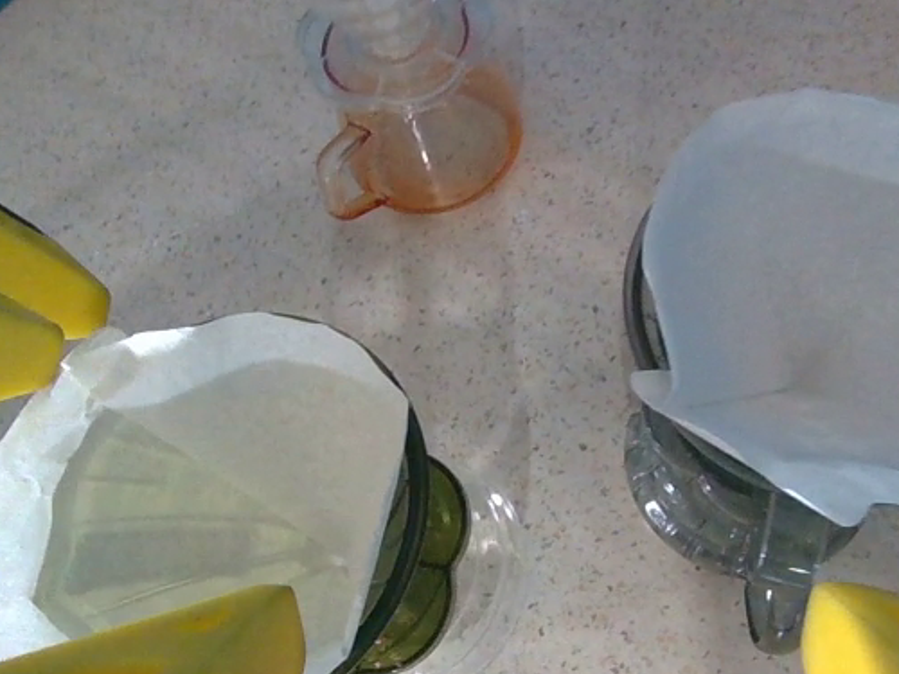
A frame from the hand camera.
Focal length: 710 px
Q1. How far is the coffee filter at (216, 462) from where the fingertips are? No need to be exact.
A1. 14 centimeters.

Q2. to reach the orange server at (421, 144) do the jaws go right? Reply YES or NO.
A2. NO

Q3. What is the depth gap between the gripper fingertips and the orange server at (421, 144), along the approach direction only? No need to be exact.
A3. 30 centimeters from the fingertips.

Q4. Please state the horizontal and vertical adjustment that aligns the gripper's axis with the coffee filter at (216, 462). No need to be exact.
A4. Shift 9 centimeters to the left and 4 centimeters down.

